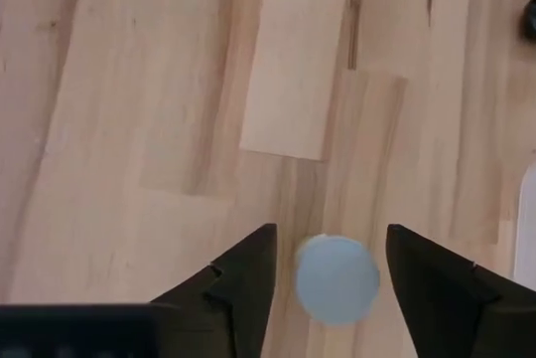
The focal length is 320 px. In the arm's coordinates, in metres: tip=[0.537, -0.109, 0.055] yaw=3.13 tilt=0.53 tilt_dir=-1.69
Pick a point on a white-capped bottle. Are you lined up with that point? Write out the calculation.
White-capped bottle: pixel (335, 278)
Where the gripper would land: (337, 236)
Gap right in the picture ≈ -0.002 m
Gap up in the picture ≈ -0.013 m
Picture right, in the arm's axes = (cos(yaw), sin(yaw)) = (cos(3.13), sin(3.13)) = (-1.000, 0.012)
Picture up, in the arm's axes = (-sin(yaw), cos(yaw)) = (-0.012, -1.000)
Move = gap right × picture right + gap up × picture up = -0.002 × (-1.000, 0.012) + (-0.013) × (-0.012, -1.000) = (0.002, 0.013) m
New position = tip + move = (0.537, -0.109) + (0.002, 0.013) = (0.539, -0.096) m
Length of the move = √(0.002² + 0.013²) = 0.013 m
Lined up (within 0.02 m)? 0.013 < 0.02, so yes
